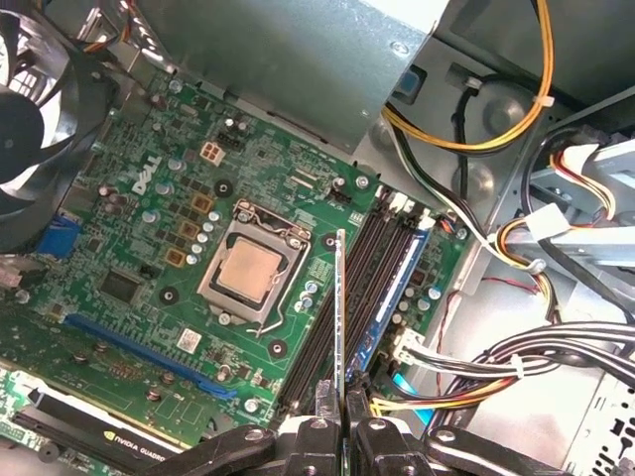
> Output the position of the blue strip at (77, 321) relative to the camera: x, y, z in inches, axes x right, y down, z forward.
-5.6, 1.8, 9.1
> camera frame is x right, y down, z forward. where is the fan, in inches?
-4.5, -2.6, 6.7
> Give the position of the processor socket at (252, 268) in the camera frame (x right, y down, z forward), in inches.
-1.5, 0.6, 9.6
